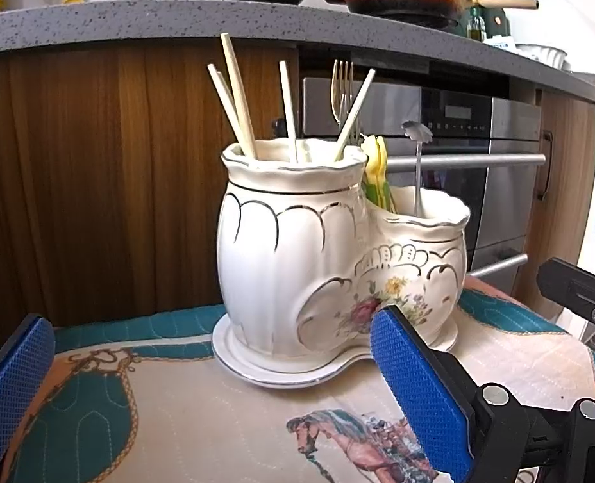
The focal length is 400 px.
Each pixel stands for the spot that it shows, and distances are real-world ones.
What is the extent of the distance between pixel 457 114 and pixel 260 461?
23.33 inches

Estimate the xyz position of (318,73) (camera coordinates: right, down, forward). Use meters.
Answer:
(0.033, -0.213, 0.475)

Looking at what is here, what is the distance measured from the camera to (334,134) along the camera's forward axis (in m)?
0.506

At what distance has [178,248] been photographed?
464mm

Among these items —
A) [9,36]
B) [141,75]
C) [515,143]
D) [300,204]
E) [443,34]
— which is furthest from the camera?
[515,143]

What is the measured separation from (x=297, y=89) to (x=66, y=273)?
363mm

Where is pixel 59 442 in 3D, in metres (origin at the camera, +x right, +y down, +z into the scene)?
(-0.128, 0.122, 0.176)

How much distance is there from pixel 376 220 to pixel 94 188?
317 millimetres

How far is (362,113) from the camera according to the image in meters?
0.515

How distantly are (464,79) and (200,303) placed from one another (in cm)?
64.1

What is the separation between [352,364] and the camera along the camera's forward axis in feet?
0.924

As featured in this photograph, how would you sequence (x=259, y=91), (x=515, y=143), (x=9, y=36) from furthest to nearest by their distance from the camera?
(x=515, y=143) → (x=259, y=91) → (x=9, y=36)

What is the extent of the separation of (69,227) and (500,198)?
74.7 centimetres

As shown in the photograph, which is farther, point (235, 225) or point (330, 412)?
point (330, 412)

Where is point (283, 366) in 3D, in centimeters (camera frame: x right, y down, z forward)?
(-0.6, 7.9, 24.1)

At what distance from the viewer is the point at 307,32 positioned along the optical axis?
414 mm

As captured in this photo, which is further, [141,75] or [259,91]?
[259,91]

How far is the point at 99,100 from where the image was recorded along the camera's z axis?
1.196 ft

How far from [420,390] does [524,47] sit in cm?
116.7

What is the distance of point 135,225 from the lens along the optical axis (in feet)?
1.414

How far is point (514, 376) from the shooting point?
263 mm

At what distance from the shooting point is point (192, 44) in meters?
0.386

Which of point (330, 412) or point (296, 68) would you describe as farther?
point (296, 68)
